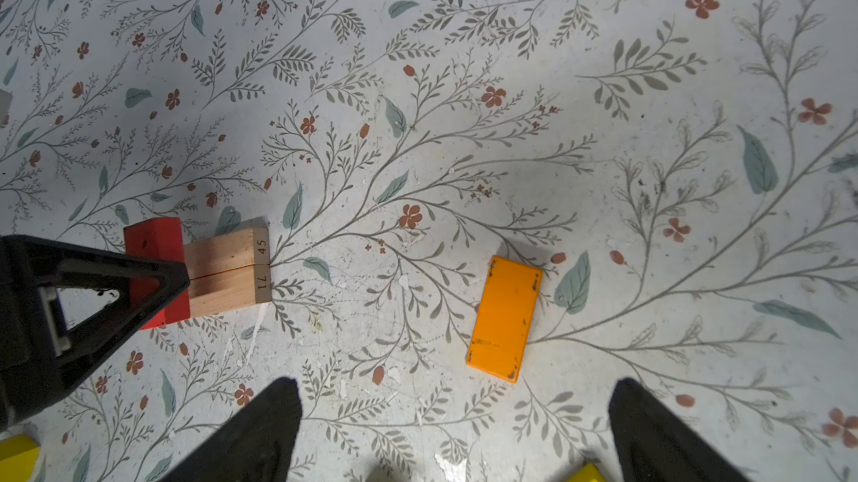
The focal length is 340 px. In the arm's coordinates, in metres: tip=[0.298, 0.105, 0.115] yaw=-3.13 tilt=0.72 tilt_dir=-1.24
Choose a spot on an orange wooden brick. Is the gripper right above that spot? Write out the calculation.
Orange wooden brick: pixel (511, 292)
Going straight down, the gripper lands at: (497, 340)
Gap right in the picture ≈ 0.008 m
Gap up in the picture ≈ 0.024 m
Picture right, in the arm's axes = (cos(yaw), sin(yaw)) = (cos(-3.13), sin(-3.13)) = (-1.000, -0.012)
Picture up, in the arm's axes = (-sin(yaw), cos(yaw)) = (0.012, -1.000)
Move = gap right × picture right + gap up × picture up = 0.008 × (-1.000, -0.012) + 0.024 × (0.012, -1.000) = (-0.008, -0.024) m
Goal = tip + move = (0.298, 0.105) + (-0.008, -0.024) = (0.290, 0.081) m
Length of the move = √((-0.008)² + (-0.024)²) = 0.025 m
Lined up (within 0.02 m)? 0.025 ≥ 0.02, so no
